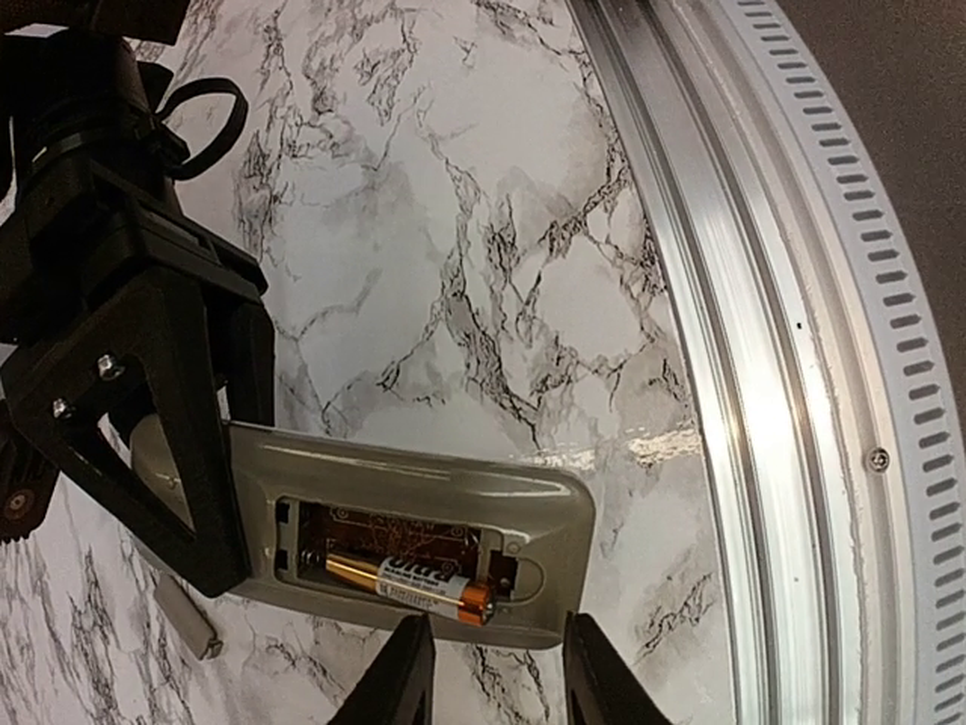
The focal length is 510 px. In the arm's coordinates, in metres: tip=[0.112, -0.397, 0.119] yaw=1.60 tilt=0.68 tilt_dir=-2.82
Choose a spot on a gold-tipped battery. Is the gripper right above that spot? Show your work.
Gold-tipped battery: pixel (408, 582)
Spot straight below the gripper: (519, 613)
Gap right in the image ≈ -0.025 m
Gap up in the image ≈ 0.009 m
Image right, in the arm's axes = (cos(yaw), sin(yaw)) = (cos(1.60), sin(1.60)) = (-0.029, 1.000)
Image up, in the arm's axes = (-sin(yaw), cos(yaw)) = (-1.000, -0.029)
Move = gap right × image right + gap up × image up = -0.025 × (-0.029, 1.000) + 0.009 × (-1.000, -0.029) = (-0.008, -0.025) m
Target = tip + move = (0.112, -0.397) + (-0.008, -0.025) = (0.104, -0.422) m
Distance to move = √((-0.008)² + (-0.025)²) = 0.026 m
Lined up (within 0.02 m)? 0.026 ≥ 0.02, so no
